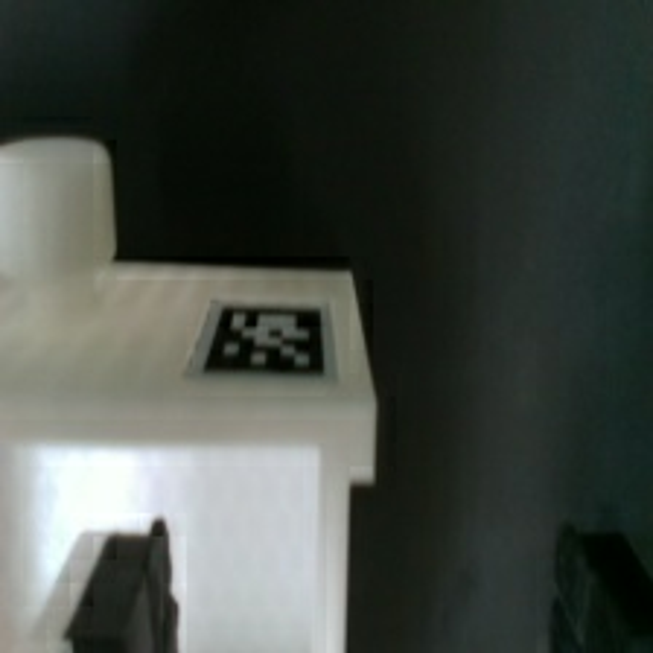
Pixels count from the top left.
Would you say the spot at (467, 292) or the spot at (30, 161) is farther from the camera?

the spot at (467, 292)

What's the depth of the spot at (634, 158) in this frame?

approximately 110 mm

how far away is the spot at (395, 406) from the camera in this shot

approximately 118 mm

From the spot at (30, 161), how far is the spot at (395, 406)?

approximately 83 mm

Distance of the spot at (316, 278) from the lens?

approximately 109 mm

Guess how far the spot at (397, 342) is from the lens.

approximately 115 mm

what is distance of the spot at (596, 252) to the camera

approximately 113 mm

